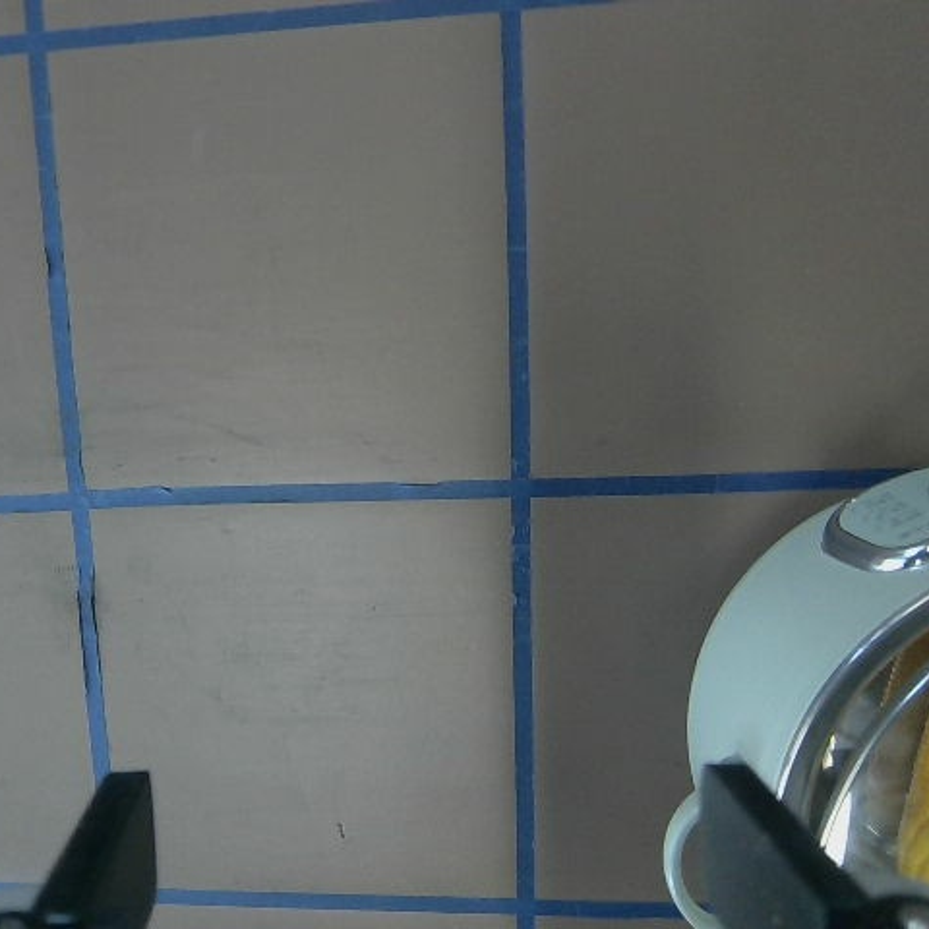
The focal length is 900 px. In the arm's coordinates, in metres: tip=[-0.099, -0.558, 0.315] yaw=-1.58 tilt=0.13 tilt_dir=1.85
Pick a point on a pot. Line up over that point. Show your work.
Pot: pixel (780, 660)
Where the gripper would land: (447, 492)
Error right in the picture ≈ 0.136 m
Error up in the picture ≈ -0.050 m
Picture right, in the arm's axes = (cos(yaw), sin(yaw)) = (cos(-1.58), sin(-1.58)) = (-0.009, -1.000)
Picture up, in the arm's axes = (-sin(yaw), cos(yaw)) = (1.000, -0.009)
Move = error right × picture right + error up × picture up = 0.136 × (-0.009, -1.000) + (-0.050) × (1.000, -0.009) = (-0.051, -0.136) m
New position = tip + move = (-0.099, -0.558) + (-0.051, -0.136) = (-0.150, -0.694) m
Length of the move = √((-0.051)² + (-0.136)²) = 0.145 m
Lined up before the move (within 0.02 m)? 0.145 ≥ 0.02, so no
